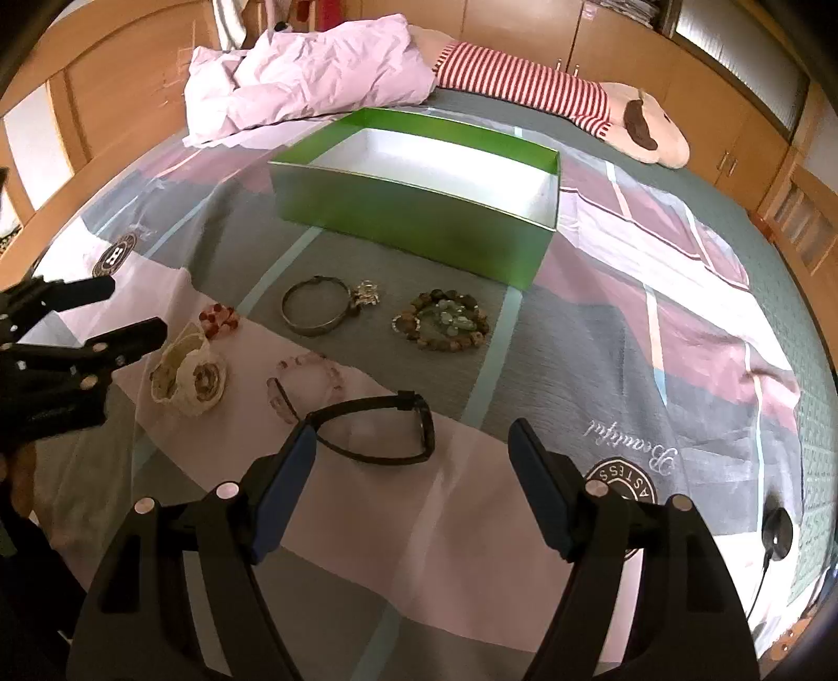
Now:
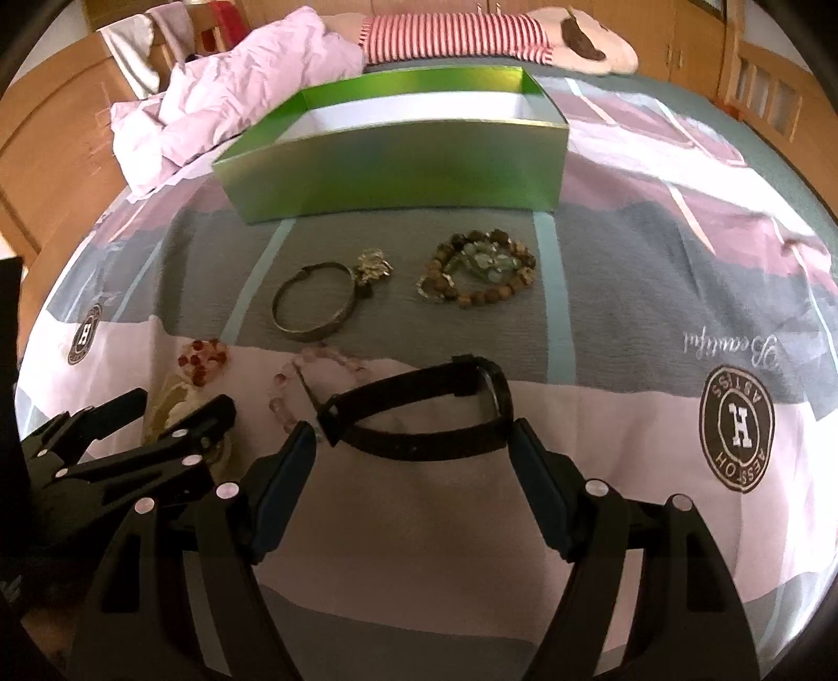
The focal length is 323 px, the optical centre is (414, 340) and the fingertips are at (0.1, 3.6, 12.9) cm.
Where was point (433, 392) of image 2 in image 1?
[382, 405]
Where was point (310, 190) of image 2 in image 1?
[340, 211]
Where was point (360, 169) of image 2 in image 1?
[382, 212]
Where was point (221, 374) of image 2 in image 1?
[231, 336]
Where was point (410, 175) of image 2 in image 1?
[419, 229]
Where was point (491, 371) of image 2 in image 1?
[422, 408]
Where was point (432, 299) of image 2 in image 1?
[400, 335]
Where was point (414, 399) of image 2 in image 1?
[367, 409]
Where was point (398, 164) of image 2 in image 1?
[412, 219]
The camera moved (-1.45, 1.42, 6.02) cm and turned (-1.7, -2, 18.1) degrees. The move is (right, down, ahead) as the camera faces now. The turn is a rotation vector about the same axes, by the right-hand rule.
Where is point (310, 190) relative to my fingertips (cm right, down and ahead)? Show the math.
Match in image 1: (340, 211)
Lens distortion: too large to triangulate
Estimated depth: about 22.0 cm
Right of the camera: about -8.0 cm
Down from the camera: about -11.6 cm
From the fingertips = (right, down, depth) - fingertips = (-8.0, -11.6, 22.0) - (0.1, 3.6, 12.9) = (-8.1, -15.2, 9.1) cm
Would the fingertips close on that exact spot? no
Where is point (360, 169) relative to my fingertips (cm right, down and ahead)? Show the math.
Match in image 1: (382, 212)
Lens distortion: too large to triangulate
Estimated depth: about 20.2 cm
Right of the camera: about -3.8 cm
Down from the camera: about -12.0 cm
From the fingertips = (right, down, depth) - fingertips = (-3.8, -12.0, 20.2) - (0.1, 3.6, 12.9) = (-3.9, -15.6, 7.3) cm
Would the fingertips close on that exact spot? no
